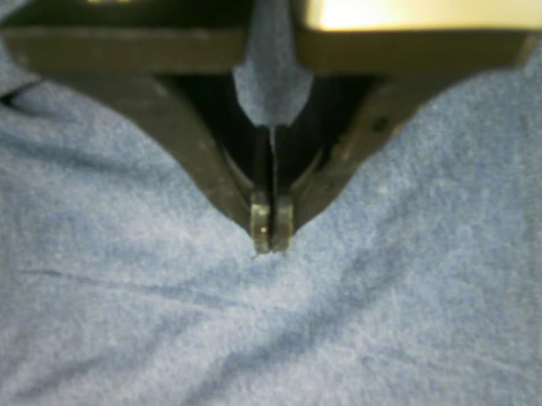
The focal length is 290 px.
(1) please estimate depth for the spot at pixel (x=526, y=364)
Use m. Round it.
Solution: Looks like 0.15 metres.
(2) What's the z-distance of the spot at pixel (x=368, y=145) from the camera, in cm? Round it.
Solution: Looks like 7 centimetres.
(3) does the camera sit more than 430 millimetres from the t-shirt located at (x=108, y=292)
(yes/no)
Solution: no
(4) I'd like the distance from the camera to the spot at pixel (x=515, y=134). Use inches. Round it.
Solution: Maybe 5 inches.
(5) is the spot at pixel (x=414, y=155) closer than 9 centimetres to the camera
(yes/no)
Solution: no
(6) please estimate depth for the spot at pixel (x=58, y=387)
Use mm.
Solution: Maybe 196 millimetres.
